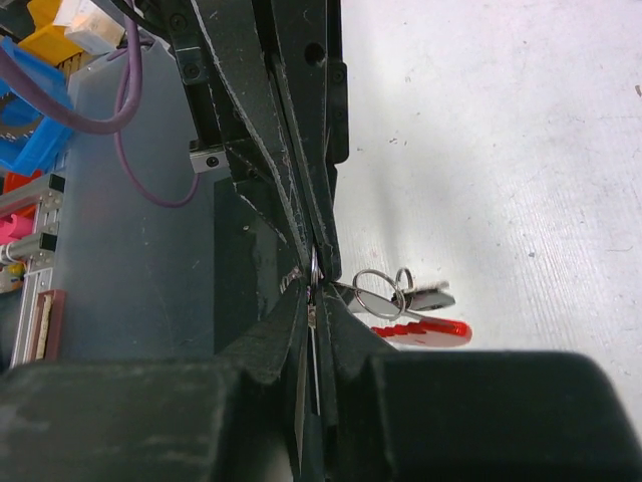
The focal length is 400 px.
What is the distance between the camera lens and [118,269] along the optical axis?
24.84 inches

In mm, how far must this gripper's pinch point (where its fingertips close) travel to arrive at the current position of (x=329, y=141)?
80

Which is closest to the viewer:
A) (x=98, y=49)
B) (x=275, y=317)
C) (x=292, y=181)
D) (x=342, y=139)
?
(x=275, y=317)

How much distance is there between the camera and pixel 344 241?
1.530ft

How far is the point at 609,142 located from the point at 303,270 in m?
0.376

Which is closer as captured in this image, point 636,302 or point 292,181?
point 292,181

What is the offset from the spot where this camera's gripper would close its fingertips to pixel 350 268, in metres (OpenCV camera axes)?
(0.039, 0.014, 0.303)

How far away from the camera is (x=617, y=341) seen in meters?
0.328

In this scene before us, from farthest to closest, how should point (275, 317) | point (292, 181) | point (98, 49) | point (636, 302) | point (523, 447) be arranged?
point (98, 49) → point (636, 302) → point (292, 181) → point (275, 317) → point (523, 447)

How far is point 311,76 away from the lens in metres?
0.144

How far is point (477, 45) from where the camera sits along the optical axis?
457 millimetres

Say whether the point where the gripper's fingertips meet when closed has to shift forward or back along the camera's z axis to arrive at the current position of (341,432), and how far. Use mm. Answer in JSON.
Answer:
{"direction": "back", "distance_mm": 91}

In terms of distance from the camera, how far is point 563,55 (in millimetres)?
410

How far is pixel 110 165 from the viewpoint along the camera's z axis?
2.353 feet

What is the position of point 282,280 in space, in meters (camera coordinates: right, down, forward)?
(-0.045, 0.051, 0.489)

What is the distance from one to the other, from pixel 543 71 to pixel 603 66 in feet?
0.172

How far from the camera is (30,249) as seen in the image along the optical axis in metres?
0.721

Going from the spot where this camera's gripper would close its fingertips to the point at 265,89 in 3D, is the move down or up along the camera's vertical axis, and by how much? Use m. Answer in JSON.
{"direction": "up", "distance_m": 0.072}

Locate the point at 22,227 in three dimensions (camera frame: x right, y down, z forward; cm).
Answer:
(-58.7, -2.4, 77.4)

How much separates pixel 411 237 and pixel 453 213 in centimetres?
5.1

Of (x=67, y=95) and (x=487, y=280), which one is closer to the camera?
(x=487, y=280)

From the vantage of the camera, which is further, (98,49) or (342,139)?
(98,49)

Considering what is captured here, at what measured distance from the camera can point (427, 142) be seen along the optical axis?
17.81 inches

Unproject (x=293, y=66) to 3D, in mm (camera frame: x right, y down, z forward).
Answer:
(-9, -62, 142)

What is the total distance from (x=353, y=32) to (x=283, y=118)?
47.6cm

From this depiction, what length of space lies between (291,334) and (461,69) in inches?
18.12

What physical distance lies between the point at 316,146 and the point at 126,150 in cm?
67.5
